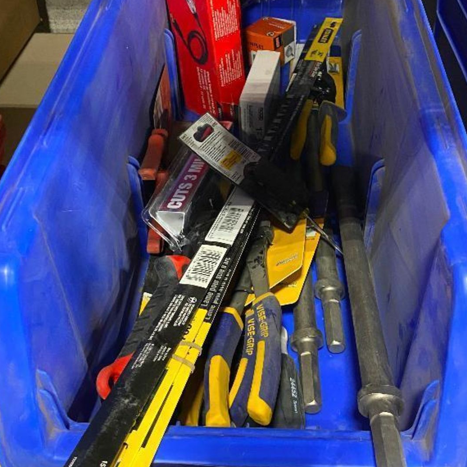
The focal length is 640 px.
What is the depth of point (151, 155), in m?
0.628
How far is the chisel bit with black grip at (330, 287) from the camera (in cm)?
54.4
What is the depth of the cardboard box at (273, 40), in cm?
81.6
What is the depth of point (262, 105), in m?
0.714
